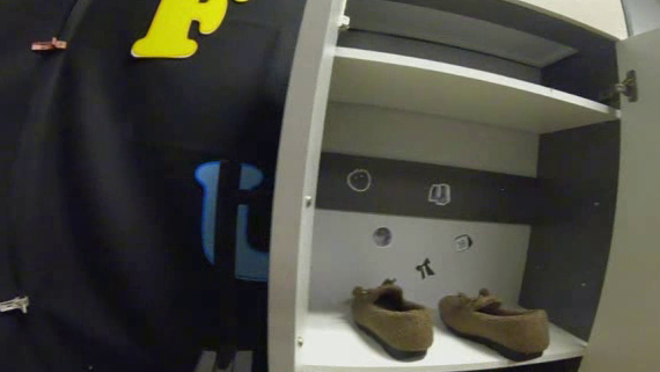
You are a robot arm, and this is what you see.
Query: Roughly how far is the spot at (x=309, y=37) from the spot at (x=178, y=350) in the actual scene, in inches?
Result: Somewhere around 39.4in.
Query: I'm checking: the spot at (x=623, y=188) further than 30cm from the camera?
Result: Yes.
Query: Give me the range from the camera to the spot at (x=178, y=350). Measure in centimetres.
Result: The spot at (x=178, y=350) sits about 87.2cm away.
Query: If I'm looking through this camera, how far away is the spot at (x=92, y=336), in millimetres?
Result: Somewhere near 791mm.
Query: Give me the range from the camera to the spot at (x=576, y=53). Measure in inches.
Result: 23.7in.
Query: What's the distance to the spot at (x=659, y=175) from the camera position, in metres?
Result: About 0.371m.
